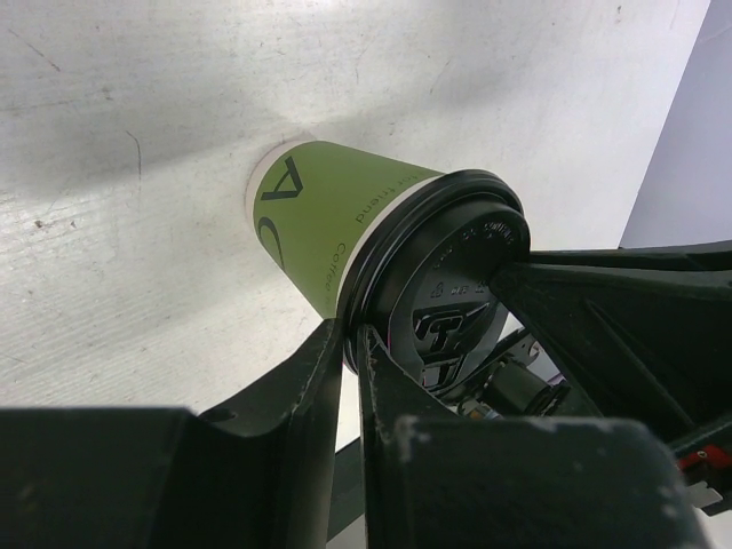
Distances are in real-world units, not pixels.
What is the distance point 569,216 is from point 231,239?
0.373 meters

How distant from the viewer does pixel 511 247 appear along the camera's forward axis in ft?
0.569

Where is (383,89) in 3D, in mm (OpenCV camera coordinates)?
(11, -104, 246)

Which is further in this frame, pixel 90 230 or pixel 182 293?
pixel 182 293

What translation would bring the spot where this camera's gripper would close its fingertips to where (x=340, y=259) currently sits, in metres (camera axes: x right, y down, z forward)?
(-0.003, -0.024, 0.007)

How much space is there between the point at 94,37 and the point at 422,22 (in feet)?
0.528

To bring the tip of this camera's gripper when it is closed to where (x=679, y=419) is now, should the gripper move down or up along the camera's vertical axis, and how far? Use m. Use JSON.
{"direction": "down", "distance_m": 0.027}

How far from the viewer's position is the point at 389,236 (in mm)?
143

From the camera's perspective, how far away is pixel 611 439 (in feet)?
0.106

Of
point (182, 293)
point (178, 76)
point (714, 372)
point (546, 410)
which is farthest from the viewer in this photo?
point (546, 410)

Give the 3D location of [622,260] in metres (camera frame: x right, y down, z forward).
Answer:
(0.096, -0.007, 0.165)

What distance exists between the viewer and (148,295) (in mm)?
215

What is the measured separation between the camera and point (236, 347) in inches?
10.43

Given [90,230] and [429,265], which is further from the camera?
[90,230]

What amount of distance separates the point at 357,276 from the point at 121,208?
11.3 centimetres

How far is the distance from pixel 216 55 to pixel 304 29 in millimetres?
44

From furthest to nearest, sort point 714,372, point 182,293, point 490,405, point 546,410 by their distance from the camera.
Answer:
point 490,405 > point 546,410 > point 182,293 > point 714,372

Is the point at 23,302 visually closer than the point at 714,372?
No

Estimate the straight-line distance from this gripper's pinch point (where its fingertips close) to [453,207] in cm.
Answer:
5.4

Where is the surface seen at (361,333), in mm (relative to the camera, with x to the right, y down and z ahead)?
(0, 15, 130)

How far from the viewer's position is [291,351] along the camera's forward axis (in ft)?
0.972

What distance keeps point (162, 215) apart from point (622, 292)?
0.187 m

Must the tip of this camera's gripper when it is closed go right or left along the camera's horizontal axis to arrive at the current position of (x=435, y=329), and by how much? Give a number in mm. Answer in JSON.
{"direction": "right", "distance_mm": 31}

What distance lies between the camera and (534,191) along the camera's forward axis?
400mm

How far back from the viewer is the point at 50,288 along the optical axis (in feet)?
0.610

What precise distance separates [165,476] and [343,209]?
13.8 cm

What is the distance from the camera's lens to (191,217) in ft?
0.691
